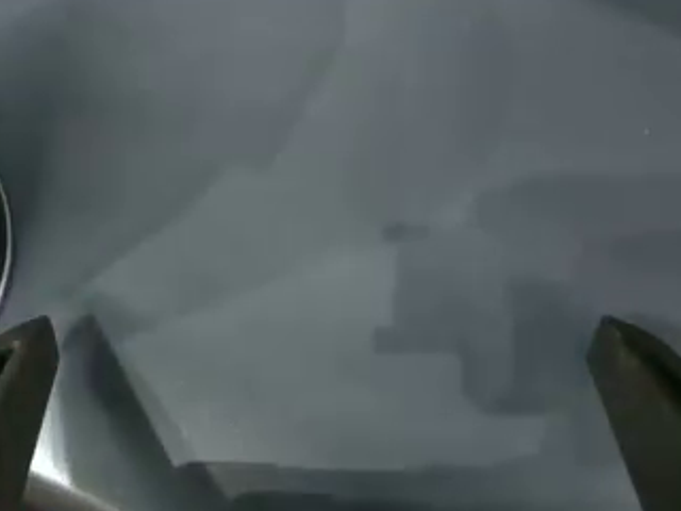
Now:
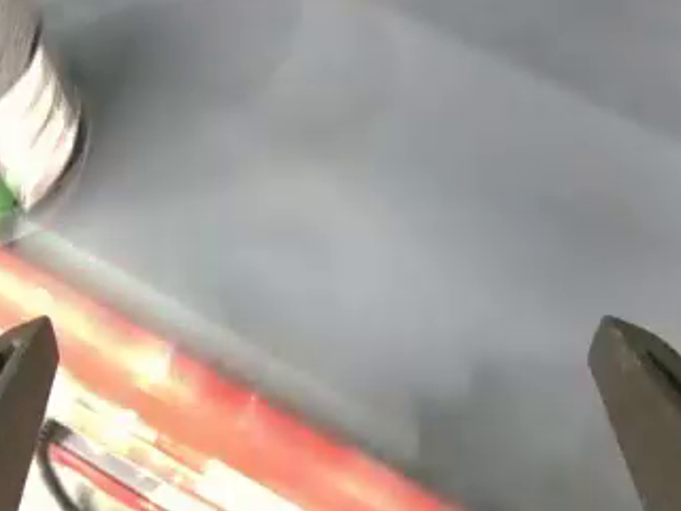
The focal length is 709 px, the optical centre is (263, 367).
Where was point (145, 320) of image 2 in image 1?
hidden
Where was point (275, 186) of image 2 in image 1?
[187, 248]
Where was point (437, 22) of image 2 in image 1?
out of view
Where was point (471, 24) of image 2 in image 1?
out of view
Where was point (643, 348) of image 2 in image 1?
on the gripper
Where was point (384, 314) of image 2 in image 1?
[371, 460]
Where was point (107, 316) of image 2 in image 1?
out of view
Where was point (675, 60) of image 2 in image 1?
out of view
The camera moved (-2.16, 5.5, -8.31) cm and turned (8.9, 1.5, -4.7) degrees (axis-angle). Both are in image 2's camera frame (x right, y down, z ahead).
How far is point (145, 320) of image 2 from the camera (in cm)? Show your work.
Match in image 1: hidden, so can't triangulate
Estimated depth ≈ 21.3 cm
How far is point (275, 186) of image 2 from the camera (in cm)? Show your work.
Match in image 1: (187, 248)
Lens distortion: small
With the camera's turn undone = (187, 248) rotated by (-8.9, -1.5, 4.7) degrees = (175, 352)
Parallax in y = 352 - 186 = 166 px
Pixels from centre = 352 - 367 = -15 px
Depth = (focal length · move down - pixels from centre · move ahead) / parallax = (709 · 5.5 - (-15) · (-8.31)) / 166 = (3899.5 - 124.65) / 166 = 3774.85 / 166 = 22.7 cm
